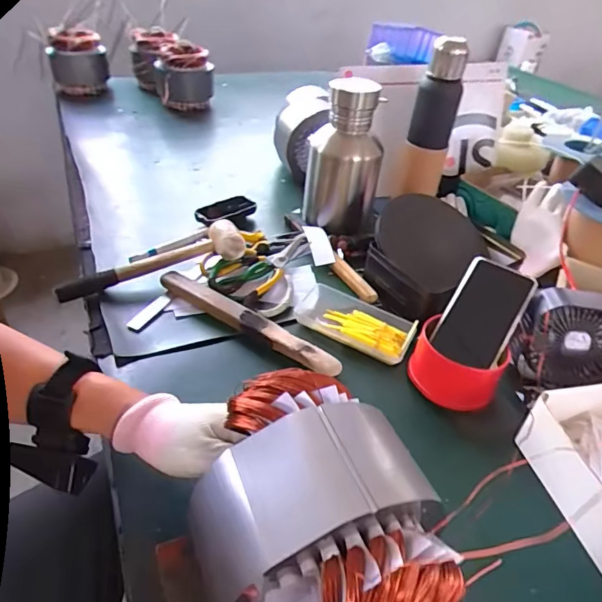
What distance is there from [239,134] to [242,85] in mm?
419

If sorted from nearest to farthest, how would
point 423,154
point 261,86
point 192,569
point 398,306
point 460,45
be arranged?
point 192,569 < point 398,306 < point 460,45 < point 423,154 < point 261,86

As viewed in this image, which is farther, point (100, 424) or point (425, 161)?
point (425, 161)

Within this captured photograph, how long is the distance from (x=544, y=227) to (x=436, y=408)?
15.40 inches

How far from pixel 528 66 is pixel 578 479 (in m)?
2.11

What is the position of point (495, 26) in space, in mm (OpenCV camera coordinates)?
(764, -1080, 1861)

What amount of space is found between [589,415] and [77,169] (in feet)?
3.05

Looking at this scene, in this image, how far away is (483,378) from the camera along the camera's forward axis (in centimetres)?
51.9

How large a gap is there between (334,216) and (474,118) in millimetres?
374

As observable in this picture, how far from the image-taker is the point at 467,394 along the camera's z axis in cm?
53.0

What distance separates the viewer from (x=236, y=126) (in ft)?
3.87

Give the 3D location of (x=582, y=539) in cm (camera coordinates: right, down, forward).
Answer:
(23.5, 19.9, 39.5)

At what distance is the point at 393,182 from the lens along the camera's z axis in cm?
89.3

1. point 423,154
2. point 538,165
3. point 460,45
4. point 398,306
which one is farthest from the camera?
point 538,165

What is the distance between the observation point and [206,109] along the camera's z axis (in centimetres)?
126.1

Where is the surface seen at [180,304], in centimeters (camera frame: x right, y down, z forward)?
(-16.2, 0.4, 63.8)

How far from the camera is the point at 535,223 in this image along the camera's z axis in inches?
30.23

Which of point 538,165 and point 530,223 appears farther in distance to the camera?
point 538,165

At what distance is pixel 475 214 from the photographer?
87.3cm

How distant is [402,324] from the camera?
2.061 feet

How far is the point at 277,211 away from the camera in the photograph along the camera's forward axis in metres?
0.89

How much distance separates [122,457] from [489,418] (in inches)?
15.70
